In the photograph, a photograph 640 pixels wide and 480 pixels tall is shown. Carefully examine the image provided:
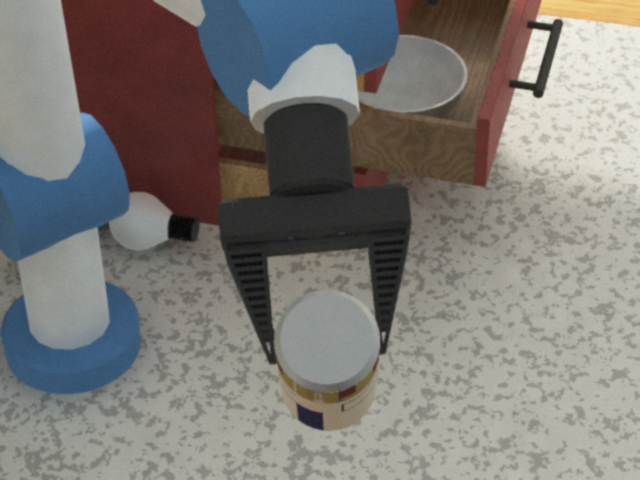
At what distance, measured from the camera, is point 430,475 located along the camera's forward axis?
1.51 m

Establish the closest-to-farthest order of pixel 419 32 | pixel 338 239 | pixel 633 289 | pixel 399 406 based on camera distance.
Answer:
pixel 338 239
pixel 399 406
pixel 633 289
pixel 419 32

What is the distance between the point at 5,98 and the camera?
4.606 ft

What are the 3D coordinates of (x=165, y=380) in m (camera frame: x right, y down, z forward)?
(-0.143, 0.130, 1.603)

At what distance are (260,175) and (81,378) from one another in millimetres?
285

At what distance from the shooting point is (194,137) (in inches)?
66.57

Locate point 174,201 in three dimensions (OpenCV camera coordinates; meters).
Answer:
(-0.148, -0.039, 1.756)

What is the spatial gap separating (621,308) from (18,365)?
22.64 inches

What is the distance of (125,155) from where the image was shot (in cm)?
173.1

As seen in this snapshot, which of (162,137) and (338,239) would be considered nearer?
(338,239)

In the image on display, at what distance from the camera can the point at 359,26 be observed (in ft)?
3.86

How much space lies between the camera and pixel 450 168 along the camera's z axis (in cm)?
164.7

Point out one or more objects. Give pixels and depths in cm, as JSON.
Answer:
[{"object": "bulb", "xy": [151, 224], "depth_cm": 170.0}]

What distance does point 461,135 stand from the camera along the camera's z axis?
1617 millimetres

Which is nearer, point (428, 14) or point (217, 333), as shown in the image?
point (217, 333)

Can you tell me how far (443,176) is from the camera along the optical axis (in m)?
1.66

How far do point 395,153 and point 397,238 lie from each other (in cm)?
51.8
